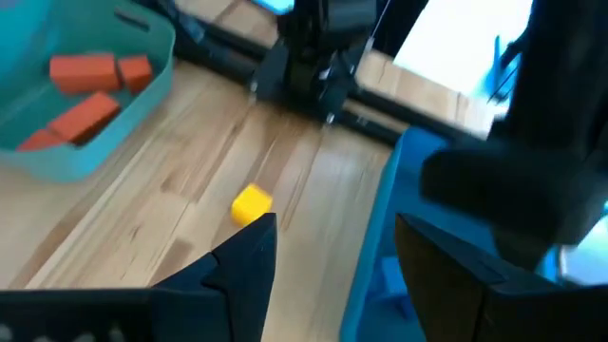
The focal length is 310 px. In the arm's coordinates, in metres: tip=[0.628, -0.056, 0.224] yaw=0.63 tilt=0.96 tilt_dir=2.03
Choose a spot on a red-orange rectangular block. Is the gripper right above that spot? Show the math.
Red-orange rectangular block: pixel (83, 72)
Spot straight below the gripper: (265, 316)
Offset right in the image ≈ -0.225 m
Offset up in the image ≈ 0.231 m
Image right, in the arm's axes = (cos(yaw), sin(yaw)) = (cos(0.63), sin(0.63)) = (0.808, 0.589)
Image up, in the arm's axes = (-sin(yaw), cos(yaw)) = (-0.589, 0.808)
Move = offset right × image right + offset up × image up = -0.225 × (0.808, 0.589) + 0.231 × (-0.589, 0.808) = (-0.318, 0.054) m
New position = tip + move = (0.628, -0.056) + (-0.318, 0.054) = (0.310, -0.002) m
Length of the move = √((-0.318)² + 0.054²) = 0.323 m
Lined up (within 0.02 m)? 0.323 ≥ 0.02, so no
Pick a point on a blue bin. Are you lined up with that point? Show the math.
Blue bin: pixel (49, 28)
Spot straight below the gripper: (265, 316)
Offset right in the image ≈ -0.268 m
Offset up in the image ≈ 0.273 m
Image right, in the arm's axes = (cos(yaw), sin(yaw)) = (cos(0.63), sin(0.63)) = (0.808, 0.589)
Image up, in the arm's axes = (-sin(yaw), cos(yaw)) = (-0.589, 0.808)
Move = offset right × image right + offset up × image up = -0.268 × (0.808, 0.589) + 0.273 × (-0.589, 0.808) = (-0.377, 0.063) m
New position = tip + move = (0.628, -0.056) + (-0.377, 0.063) = (0.251, 0.007) m
Length of the move = √((-0.377)² + 0.063²) = 0.382 m
Lined up (within 0.02 m)? 0.382 ≥ 0.02, so no
